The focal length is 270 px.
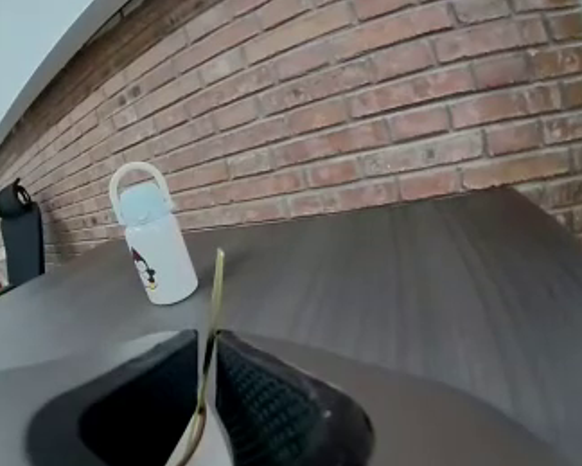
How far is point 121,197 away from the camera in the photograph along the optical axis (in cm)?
33.8

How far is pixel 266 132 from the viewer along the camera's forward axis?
0.568 metres

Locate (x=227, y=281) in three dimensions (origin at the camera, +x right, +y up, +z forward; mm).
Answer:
(-97, -78, 419)

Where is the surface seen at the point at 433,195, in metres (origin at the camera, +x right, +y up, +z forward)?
(0.281, 0.067, 0.530)

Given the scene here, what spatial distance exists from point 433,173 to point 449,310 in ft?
1.083

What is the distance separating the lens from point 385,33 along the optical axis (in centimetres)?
43.2

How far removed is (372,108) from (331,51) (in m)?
0.136

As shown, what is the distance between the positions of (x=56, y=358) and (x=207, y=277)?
0.858 feet

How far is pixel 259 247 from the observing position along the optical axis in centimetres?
52.5

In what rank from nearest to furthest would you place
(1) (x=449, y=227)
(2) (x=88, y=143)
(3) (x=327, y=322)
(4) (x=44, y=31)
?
(3) (x=327, y=322) < (1) (x=449, y=227) < (4) (x=44, y=31) < (2) (x=88, y=143)

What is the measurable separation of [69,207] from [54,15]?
0.785 m

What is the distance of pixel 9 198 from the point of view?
2.640ft

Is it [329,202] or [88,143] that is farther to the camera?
[88,143]

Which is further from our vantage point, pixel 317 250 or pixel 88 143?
pixel 88 143

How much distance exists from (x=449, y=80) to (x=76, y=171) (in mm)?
1175

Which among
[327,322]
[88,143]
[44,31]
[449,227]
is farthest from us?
[88,143]

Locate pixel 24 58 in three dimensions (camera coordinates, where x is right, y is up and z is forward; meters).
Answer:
(-0.871, 0.592, 0.509)

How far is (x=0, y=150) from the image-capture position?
0.974m

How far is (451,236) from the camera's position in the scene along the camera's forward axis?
388mm

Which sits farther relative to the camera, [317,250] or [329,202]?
[329,202]

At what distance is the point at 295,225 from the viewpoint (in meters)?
0.583

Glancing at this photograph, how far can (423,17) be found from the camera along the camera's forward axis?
404 millimetres

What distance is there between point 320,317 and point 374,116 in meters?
0.390
